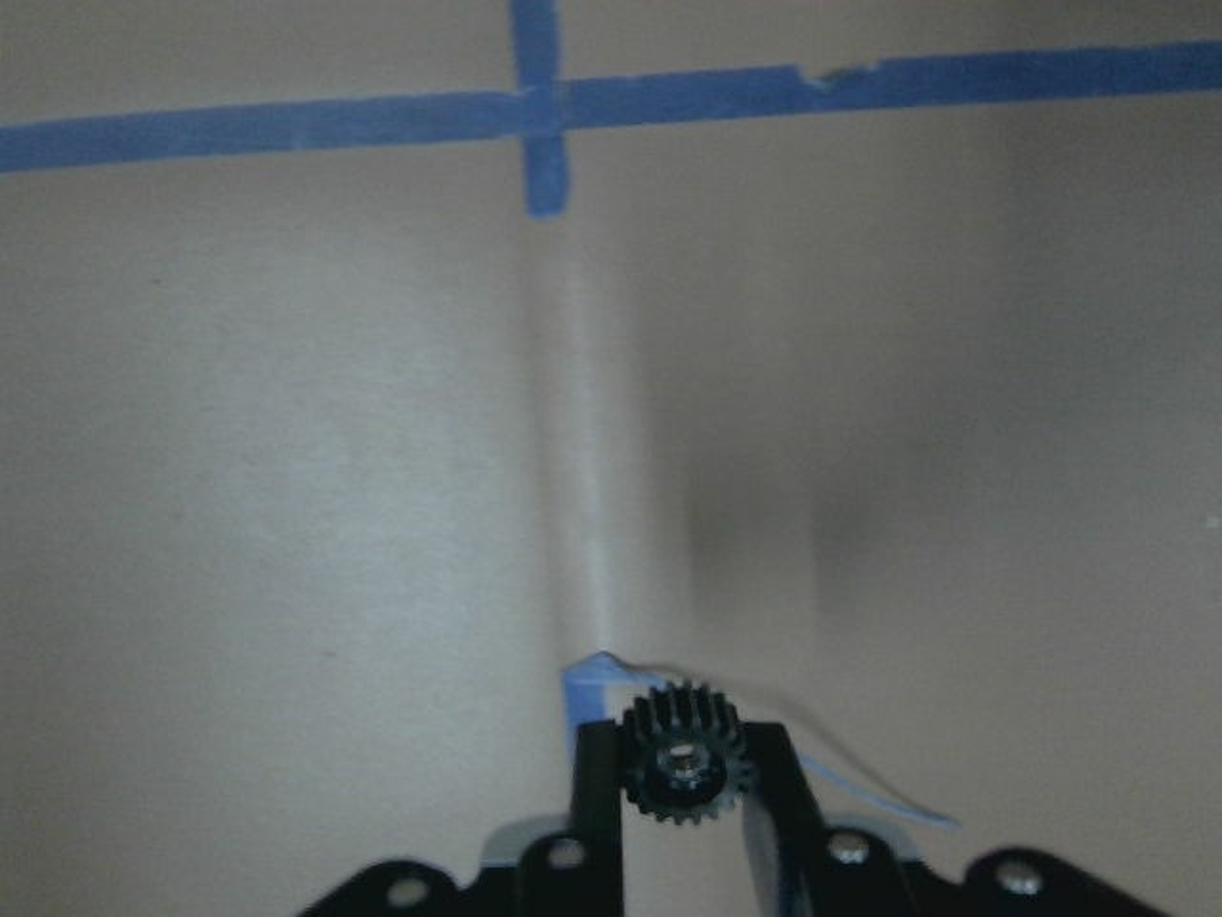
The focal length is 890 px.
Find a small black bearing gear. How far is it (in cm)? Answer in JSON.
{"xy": [684, 746], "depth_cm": 14.4}
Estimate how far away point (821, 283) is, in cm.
19.4
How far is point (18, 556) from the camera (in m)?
0.21
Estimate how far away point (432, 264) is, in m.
0.19
